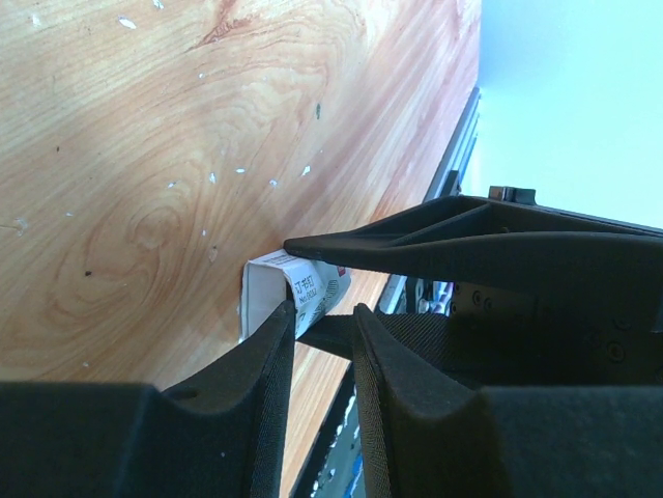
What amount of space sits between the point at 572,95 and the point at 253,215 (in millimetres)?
620

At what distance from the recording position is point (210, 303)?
0.139 meters

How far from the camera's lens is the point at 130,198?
0.342 feet

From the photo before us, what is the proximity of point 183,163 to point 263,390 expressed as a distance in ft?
0.225

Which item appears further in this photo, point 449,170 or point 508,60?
point 508,60

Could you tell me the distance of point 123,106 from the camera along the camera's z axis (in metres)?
0.099

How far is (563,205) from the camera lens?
2.362ft

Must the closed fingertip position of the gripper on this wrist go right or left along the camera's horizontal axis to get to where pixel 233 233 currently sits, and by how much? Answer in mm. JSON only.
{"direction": "left", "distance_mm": 29}

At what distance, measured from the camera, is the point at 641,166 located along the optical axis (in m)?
0.637

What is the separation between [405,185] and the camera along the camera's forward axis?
33.7 centimetres

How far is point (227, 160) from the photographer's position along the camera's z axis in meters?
0.136

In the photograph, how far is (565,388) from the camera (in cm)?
3.5

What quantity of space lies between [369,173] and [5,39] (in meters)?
0.200

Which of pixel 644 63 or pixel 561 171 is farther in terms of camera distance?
pixel 561 171

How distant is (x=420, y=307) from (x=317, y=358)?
20.3cm

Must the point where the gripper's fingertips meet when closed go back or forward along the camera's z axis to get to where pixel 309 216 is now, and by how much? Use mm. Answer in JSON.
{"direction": "forward", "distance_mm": 46}

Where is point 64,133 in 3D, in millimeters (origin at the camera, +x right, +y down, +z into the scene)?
(-53, -23, 87)

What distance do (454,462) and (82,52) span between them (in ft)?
0.318

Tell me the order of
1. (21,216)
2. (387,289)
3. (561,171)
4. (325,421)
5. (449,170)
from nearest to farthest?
(21,216), (325,421), (387,289), (449,170), (561,171)

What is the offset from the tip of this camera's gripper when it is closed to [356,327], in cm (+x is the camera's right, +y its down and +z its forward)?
(1.0, 0.1, -3.0)

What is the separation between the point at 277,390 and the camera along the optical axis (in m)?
0.085

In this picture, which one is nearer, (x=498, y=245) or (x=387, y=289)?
(x=498, y=245)

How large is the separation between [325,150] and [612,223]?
11.4cm

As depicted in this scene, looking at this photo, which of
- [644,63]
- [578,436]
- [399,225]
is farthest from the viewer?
[644,63]

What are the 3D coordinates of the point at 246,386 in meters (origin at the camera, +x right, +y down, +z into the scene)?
(-0.015, 0.024, 0.078)

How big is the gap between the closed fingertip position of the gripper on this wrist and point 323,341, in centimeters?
2.2

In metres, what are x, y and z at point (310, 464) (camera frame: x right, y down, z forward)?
(-0.012, 0.118, 0.244)
